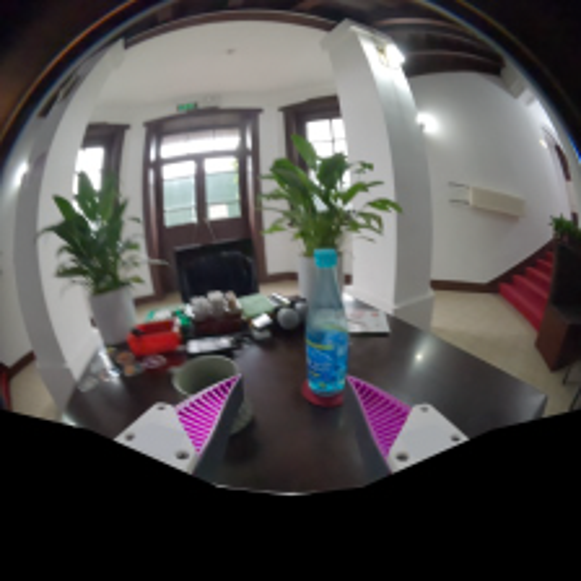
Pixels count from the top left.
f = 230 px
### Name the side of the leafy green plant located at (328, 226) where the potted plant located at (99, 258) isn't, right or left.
right

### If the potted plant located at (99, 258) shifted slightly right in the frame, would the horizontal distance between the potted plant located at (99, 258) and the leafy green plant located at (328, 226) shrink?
yes

